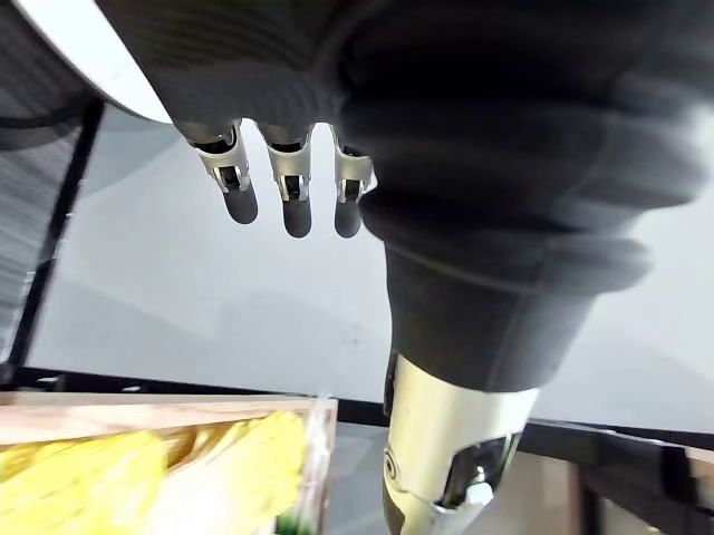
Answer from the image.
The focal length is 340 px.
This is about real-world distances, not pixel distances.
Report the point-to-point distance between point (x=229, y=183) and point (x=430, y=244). 5.1 inches.
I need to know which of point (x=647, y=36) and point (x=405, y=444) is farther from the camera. Point (x=405, y=444).
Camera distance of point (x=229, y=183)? 6.3 inches.
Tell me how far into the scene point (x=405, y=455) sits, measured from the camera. 3.7 inches.
